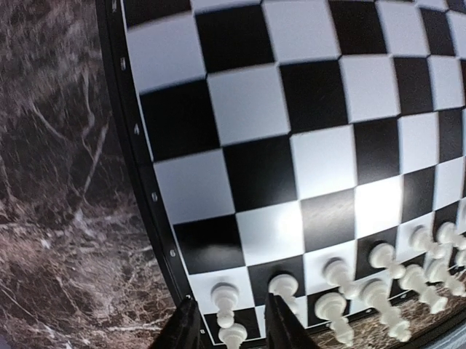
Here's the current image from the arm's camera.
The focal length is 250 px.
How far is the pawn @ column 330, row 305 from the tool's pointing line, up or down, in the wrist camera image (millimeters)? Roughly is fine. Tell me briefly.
Target offset 35 mm down.
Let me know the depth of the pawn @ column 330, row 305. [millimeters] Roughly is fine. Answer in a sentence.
Its depth is about 126 mm.
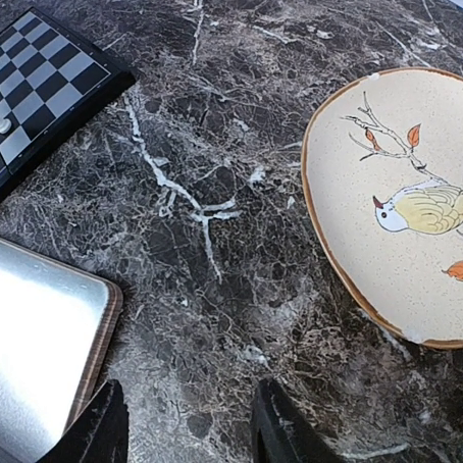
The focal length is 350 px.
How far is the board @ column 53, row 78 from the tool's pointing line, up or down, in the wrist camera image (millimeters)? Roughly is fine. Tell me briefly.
Target offset 79 mm up.
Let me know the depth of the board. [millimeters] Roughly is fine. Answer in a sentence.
Its depth is about 320 mm.
